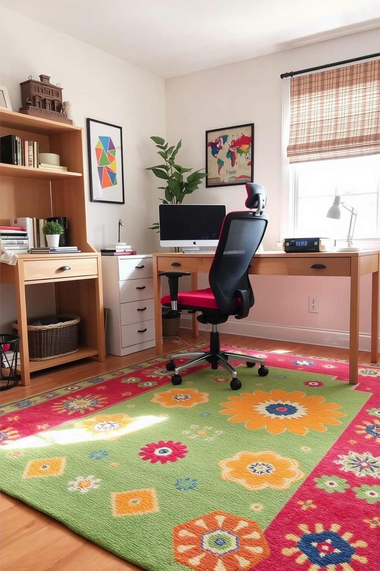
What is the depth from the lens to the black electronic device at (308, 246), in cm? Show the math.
Opposite edges: (282, 245), (333, 244)
True size across the view ≈ 32.3 cm
Size in pixels = √((333 − 282)² + (245 − 244)²) = 51 px
Focal length ≈ 450 px
Depth = focal length × true size / size in pixels = 450 × 32.3 / 51 = 285.0 cm
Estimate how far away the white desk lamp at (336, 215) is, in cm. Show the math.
Opposite edges: (337, 195), (351, 247)
True size across the view ≈ 37.0 cm
Size in pixels = √((351 − 337)² + (247 − 195)²) = 54 px
Depth = focal length × true size / size in pixels = 450 × 37.0 / 54 = 308.3 cm
